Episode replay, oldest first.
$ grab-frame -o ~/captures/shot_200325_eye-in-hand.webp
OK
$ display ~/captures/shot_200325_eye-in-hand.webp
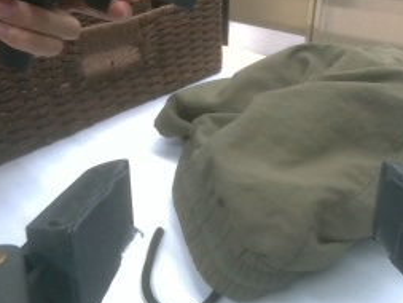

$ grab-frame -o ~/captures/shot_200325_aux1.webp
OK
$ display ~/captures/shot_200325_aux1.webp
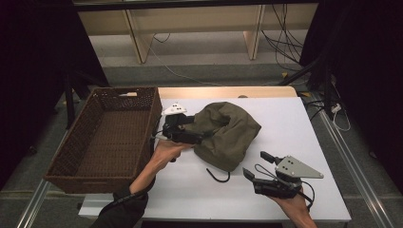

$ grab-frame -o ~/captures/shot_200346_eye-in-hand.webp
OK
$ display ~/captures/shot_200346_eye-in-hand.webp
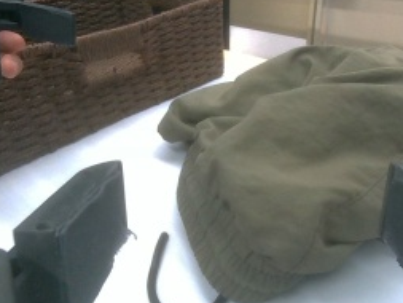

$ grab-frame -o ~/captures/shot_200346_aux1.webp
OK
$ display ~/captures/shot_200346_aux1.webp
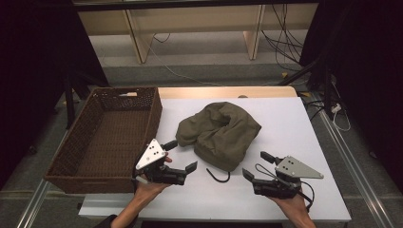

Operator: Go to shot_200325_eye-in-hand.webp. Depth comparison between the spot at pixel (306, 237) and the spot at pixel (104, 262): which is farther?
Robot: The farther one is the spot at pixel (306, 237).
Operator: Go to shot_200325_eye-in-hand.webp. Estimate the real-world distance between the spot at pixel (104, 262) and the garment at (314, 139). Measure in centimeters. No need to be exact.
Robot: My estimate is 15 centimeters.
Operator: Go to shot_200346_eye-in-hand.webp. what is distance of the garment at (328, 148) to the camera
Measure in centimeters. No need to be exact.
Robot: It's roughly 19 centimeters from the lens.
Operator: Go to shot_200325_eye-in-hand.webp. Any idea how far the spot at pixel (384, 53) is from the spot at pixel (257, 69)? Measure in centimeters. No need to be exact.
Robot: Just about 11 centimeters.
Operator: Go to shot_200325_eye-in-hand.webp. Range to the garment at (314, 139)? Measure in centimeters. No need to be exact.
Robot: 20 centimeters from the camera.
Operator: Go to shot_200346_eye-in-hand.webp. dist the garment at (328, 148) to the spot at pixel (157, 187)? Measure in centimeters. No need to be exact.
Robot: Roughly 19 centimeters.
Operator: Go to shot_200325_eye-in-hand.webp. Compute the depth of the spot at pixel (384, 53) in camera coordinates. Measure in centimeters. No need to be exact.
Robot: 26 centimeters from the camera.
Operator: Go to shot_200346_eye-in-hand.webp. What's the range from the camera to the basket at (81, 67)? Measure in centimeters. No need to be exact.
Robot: That's 40 centimeters.
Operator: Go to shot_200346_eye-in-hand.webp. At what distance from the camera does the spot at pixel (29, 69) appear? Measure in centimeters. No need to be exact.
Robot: Somewhere near 36 centimeters.
